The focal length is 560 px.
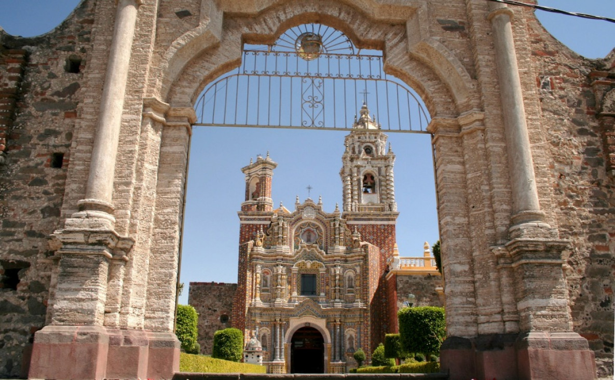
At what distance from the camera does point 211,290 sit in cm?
3784

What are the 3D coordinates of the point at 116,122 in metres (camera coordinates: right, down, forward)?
(-2.67, -0.94, 7.85)

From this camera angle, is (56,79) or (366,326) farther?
(366,326)

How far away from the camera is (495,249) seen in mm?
7730

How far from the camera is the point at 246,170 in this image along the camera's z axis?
141ft

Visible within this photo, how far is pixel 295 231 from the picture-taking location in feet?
126

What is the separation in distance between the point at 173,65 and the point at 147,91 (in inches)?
25.7

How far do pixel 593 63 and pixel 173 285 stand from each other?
7.60 m

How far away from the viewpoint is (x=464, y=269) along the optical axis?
320 inches

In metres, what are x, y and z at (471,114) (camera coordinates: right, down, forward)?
(2.53, -1.17, 8.68)

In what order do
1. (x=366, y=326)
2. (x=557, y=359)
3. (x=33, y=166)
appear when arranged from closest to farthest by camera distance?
(x=557, y=359) → (x=33, y=166) → (x=366, y=326)

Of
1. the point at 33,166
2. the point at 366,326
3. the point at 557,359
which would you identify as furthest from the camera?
the point at 366,326

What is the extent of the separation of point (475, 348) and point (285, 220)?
101 feet

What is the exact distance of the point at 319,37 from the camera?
9.88 m

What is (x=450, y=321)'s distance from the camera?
7.97 m

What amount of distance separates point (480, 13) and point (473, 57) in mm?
788

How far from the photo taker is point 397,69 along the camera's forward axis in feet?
30.8

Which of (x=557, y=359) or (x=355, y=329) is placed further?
(x=355, y=329)

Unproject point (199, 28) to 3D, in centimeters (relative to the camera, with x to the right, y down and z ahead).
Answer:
(-170, -254, 885)

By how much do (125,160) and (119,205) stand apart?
2.20ft

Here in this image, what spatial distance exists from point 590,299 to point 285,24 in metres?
6.47

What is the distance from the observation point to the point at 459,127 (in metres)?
8.93

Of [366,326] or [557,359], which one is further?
[366,326]
